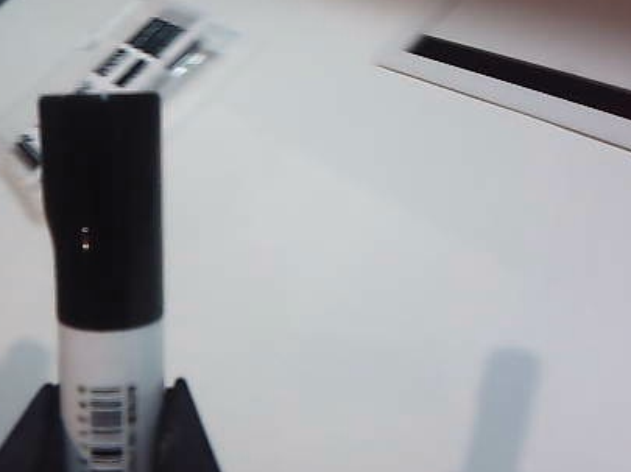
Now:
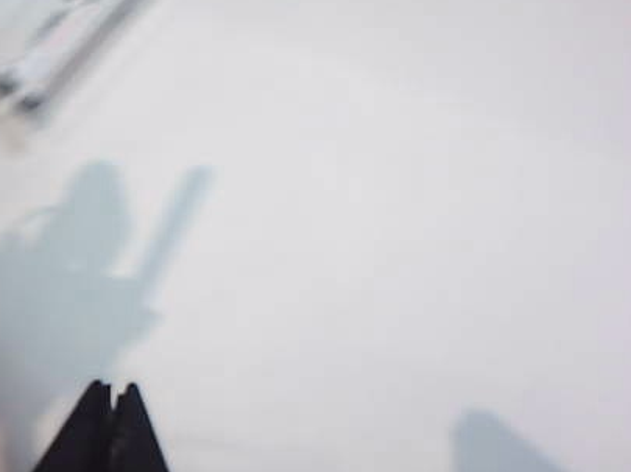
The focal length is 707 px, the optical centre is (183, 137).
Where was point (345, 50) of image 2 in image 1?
[376, 178]
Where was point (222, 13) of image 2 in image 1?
[252, 117]
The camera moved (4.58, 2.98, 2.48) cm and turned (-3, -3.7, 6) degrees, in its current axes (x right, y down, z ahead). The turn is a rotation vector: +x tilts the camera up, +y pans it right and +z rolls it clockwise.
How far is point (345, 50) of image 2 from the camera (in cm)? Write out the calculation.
In image 1: (376, 178)
Lens distortion: small
With the camera's turn undone = (376, 178) rotated by (3, 3.7, -6) degrees = (427, 118)
Shift in x = 427 - 345 = 82 px
Pixels from centre = 427 - 183 = 244 px
Depth = (focal length × move right - pixels from centre × move ahead) / shift = (707 × 4.58 - 244 × 2.48) / 82 = (3238.06 - 605.12) / 82 = 2632.94 / 82 = 32.1 cm
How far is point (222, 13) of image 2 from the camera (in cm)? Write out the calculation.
In image 1: (252, 117)
Lens distortion: small
With the camera's turn undone = (252, 117) rotated by (3, 3.7, -6) degrees = (294, 70)
Shift in x = 294 - 222 = 72 px
Pixels from centre = 294 - 183 = 111 px
Depth = (focal length × move right - pixels from centre × move ahead) / shift = (707 × 4.58 - 111 × 2.48) / 72 = (3238.06 - 275.28) / 72 = 2962.78 / 72 = 41.1 cm
